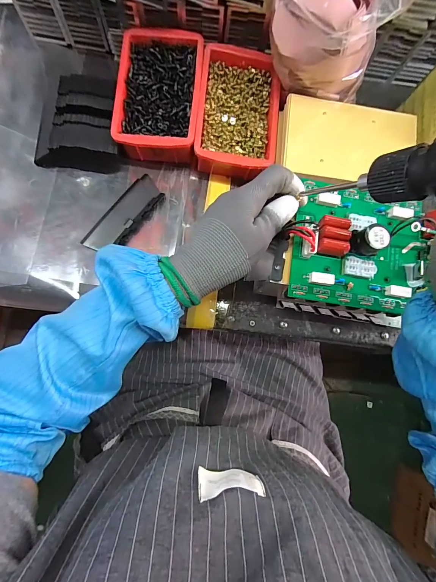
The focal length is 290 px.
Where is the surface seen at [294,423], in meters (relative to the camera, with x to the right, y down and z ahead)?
(0.121, 0.208, 0.457)

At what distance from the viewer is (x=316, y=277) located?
278 mm

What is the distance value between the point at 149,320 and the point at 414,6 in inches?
17.30

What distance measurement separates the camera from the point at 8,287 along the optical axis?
1.152 feet

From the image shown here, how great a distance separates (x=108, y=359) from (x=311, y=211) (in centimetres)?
23.9

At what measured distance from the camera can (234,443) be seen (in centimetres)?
30.3

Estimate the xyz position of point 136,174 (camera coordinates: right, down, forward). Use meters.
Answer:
(-0.108, -0.154, 0.385)

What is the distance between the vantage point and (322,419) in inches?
20.30

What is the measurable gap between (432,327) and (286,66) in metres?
0.303

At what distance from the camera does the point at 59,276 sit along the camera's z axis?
0.359 meters

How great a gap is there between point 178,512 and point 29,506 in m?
0.121

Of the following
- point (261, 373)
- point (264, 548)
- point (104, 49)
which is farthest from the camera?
point (261, 373)

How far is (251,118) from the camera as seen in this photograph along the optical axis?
1.213 feet

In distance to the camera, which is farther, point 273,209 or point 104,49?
point 104,49

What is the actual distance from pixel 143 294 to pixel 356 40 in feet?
1.010

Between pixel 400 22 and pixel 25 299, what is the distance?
0.556m

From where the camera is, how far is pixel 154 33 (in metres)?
0.348

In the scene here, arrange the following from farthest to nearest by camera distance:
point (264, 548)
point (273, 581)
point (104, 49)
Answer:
point (104, 49) → point (264, 548) → point (273, 581)

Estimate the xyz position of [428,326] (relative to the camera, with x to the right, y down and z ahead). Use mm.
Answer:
(153, 26, 212)

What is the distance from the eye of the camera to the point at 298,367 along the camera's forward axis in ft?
1.665

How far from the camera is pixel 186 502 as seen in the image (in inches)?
8.29

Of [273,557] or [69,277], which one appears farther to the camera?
[69,277]

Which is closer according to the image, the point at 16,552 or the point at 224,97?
the point at 16,552
